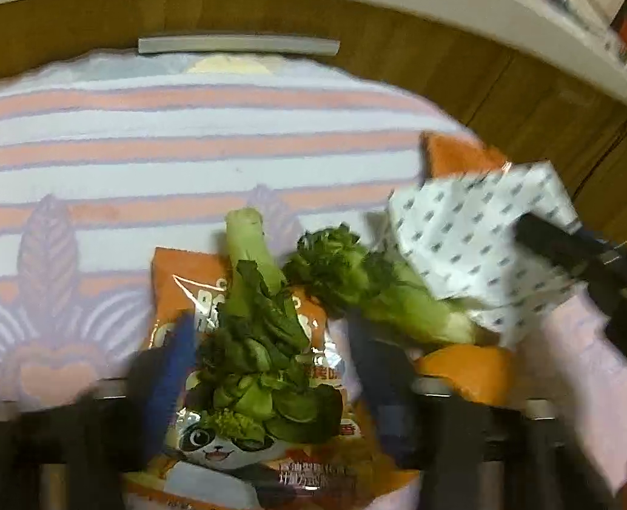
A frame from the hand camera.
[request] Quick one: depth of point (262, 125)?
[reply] 19.2 centimetres
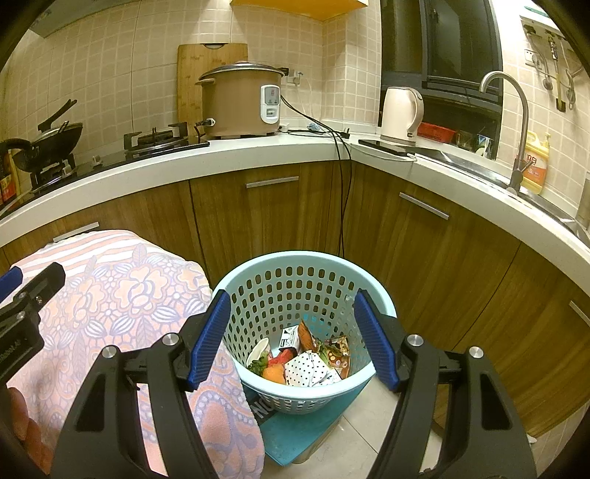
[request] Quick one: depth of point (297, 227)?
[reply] 66.9 centimetres
